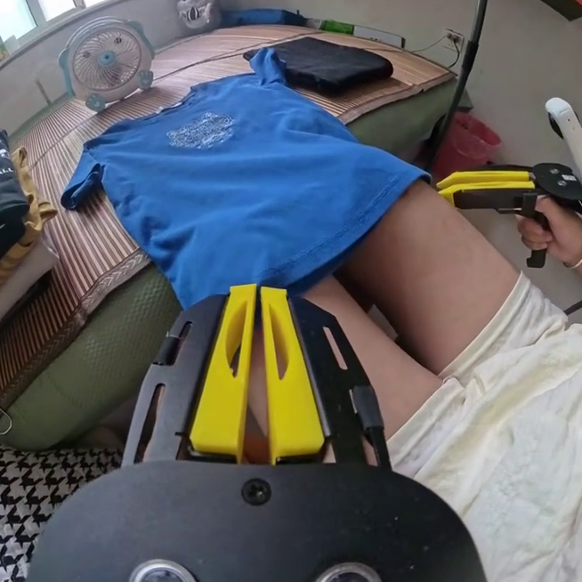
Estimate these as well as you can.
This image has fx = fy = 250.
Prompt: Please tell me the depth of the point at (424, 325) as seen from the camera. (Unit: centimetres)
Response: 32.8 cm

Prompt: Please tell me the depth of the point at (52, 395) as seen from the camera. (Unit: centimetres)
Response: 29.4 cm

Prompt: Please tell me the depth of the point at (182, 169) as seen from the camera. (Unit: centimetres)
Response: 46.5 cm

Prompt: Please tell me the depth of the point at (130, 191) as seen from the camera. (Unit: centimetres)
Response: 43.1 cm

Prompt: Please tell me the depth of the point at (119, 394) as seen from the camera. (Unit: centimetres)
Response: 37.9 cm

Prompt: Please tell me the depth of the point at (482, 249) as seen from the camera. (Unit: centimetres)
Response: 29.4 cm

